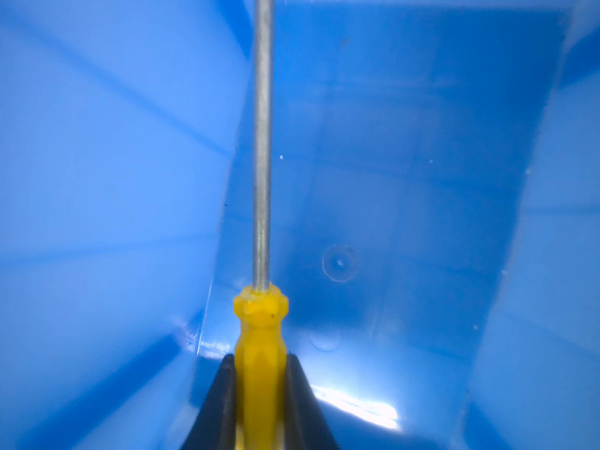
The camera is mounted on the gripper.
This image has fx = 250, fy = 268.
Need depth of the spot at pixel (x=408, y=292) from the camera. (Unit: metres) 0.126 metres
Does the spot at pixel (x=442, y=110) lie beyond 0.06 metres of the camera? yes
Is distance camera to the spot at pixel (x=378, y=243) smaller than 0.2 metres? yes
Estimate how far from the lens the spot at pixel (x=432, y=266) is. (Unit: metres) 0.124 metres
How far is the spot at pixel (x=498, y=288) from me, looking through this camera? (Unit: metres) 0.120 metres
